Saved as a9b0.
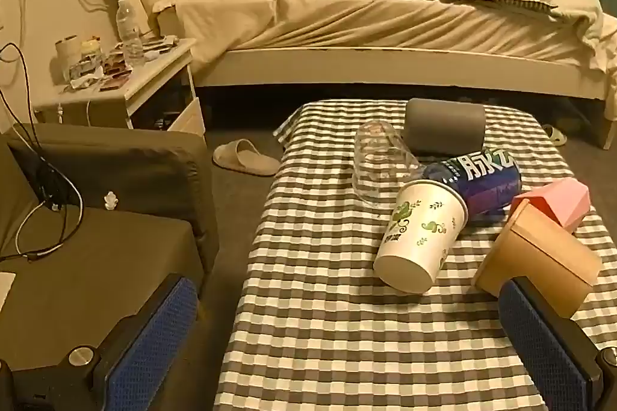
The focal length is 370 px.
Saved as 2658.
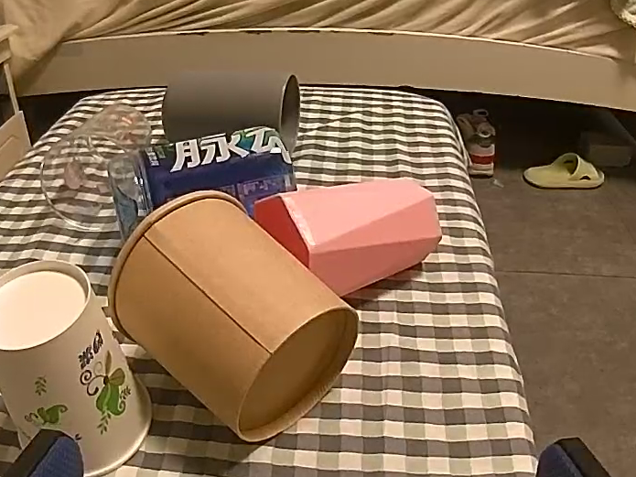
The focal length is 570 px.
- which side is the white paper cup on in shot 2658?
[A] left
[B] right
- [A]
